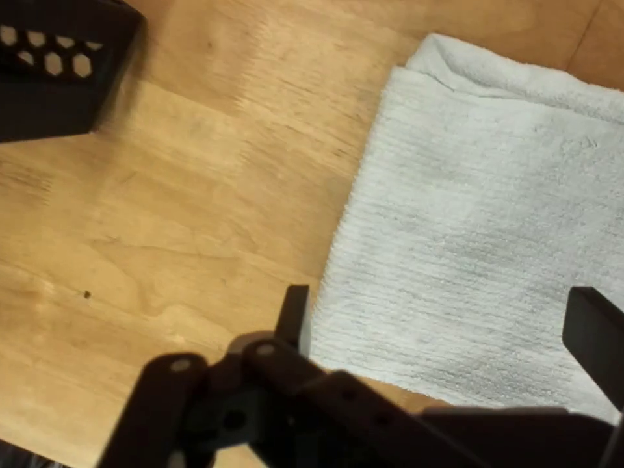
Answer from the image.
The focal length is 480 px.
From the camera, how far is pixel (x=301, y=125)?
About 284 millimetres.

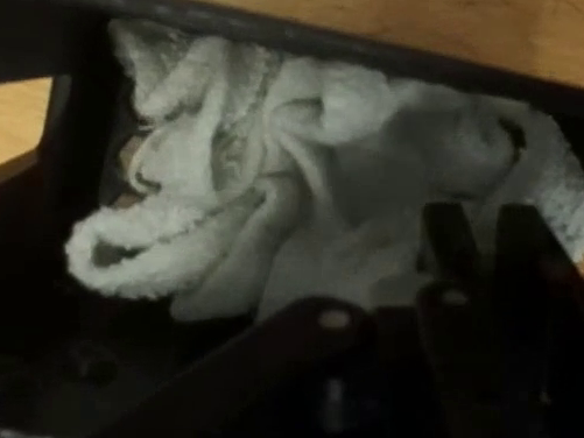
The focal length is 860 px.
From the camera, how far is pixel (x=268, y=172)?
About 182 millimetres.

